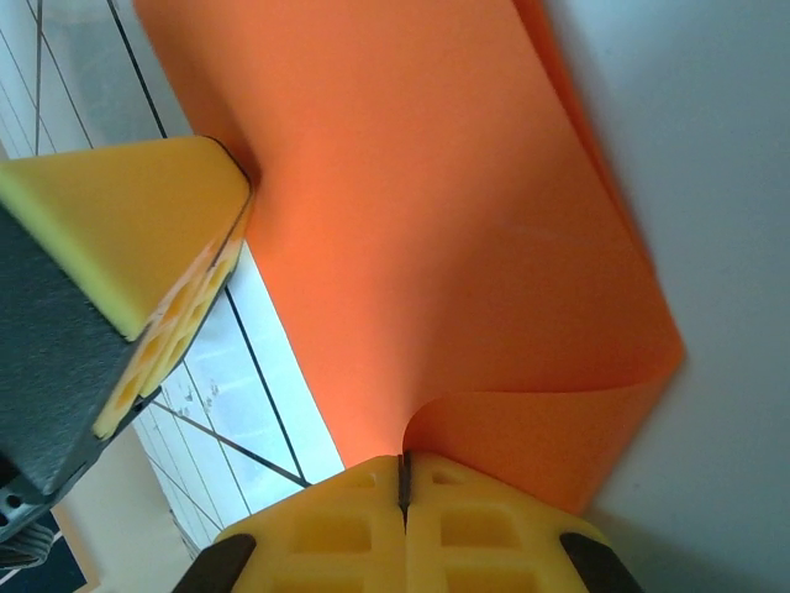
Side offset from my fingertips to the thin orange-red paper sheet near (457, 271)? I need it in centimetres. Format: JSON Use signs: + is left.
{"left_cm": -0.7}

